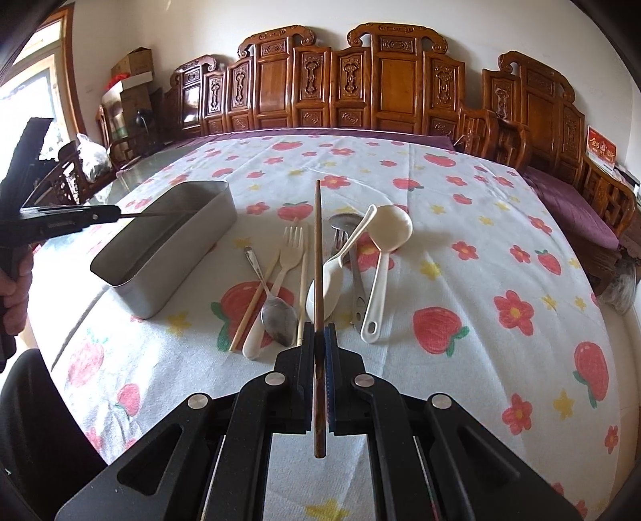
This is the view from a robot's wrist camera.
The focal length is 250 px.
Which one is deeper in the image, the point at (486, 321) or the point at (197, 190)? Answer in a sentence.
Of the point at (197, 190) and the point at (486, 321), the one sitting further away is the point at (197, 190).
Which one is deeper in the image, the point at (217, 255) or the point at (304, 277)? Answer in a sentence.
Of the point at (304, 277) and the point at (217, 255), the one sitting further away is the point at (217, 255).
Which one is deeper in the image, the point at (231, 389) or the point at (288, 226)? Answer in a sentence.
Of the point at (288, 226) and the point at (231, 389), the one sitting further away is the point at (288, 226).
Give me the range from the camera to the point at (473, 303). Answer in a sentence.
The range from the camera to the point at (473, 303) is 0.209 m.
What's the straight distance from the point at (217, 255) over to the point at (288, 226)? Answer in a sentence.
Measured in 3D, the distance from the point at (217, 255) to the point at (288, 226) is 0.097 m.
